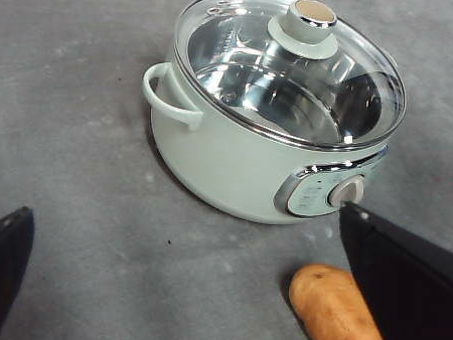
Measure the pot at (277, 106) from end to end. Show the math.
True span ≈ 21.7 cm
Edge pixels: (169, 53), (378, 162)
Span in the image = √((378 - 169)² + (162 - 53)²) = 236 px
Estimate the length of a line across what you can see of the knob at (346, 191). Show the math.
True span ≈ 3.3 cm
Edge pixels: (329, 197), (363, 186)
Span in the image = √((363 - 329)² + (197 - 186)²) = 36 px
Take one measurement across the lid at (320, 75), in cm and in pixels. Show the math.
True span ≈ 24.2 cm
Edge pixels: (175, 44), (404, 93)
Span in the image = √((404 - 175)² + (93 - 44)²) = 234 px
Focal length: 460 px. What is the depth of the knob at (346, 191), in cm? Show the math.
Depth = focal length × true span / span in the image = 460 × 3.3 / 36 = 42.2 cm
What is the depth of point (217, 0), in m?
0.500
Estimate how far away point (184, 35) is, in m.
0.448
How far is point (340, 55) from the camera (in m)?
0.524
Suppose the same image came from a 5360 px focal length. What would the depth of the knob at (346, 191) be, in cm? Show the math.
Depth = focal length × true span / span in the image = 5360 × 3.3 / 36 = 491.3 cm
